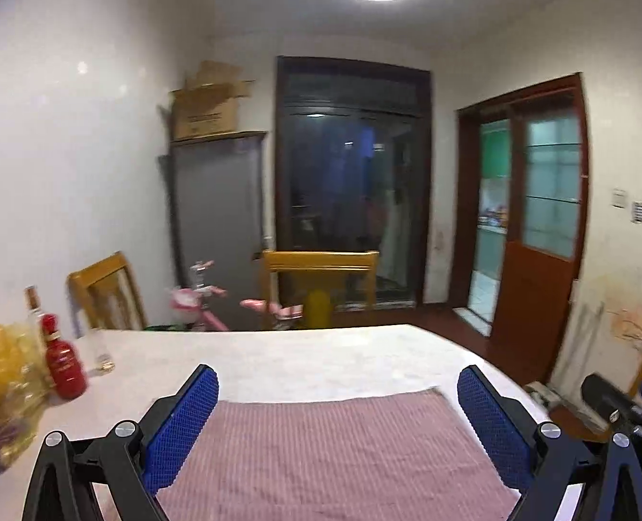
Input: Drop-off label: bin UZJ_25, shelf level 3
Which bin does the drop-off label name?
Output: UZJ_25
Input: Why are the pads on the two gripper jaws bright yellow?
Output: The pads on the gripper jaws are actually blue, not yellow.
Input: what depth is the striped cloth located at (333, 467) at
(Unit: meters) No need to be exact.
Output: From the lens, the striped cloth located at (333, 467) is about 0.4 m away.
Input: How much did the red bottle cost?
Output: The photo doesn't show a price, so I can't tell what the bottle cost.
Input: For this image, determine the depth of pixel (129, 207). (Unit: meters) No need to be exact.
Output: From where the picture was taken, pixel (129, 207) is about 1.3 m away.
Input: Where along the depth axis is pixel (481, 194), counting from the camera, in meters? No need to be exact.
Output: The scene depth at pixel (481, 194) is 2.7 m.
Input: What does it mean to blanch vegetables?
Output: Boil them briefly, then cool them in ice water.
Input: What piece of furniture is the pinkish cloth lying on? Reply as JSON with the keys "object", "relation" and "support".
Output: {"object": "pinkish cloth", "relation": "on", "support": "table"}
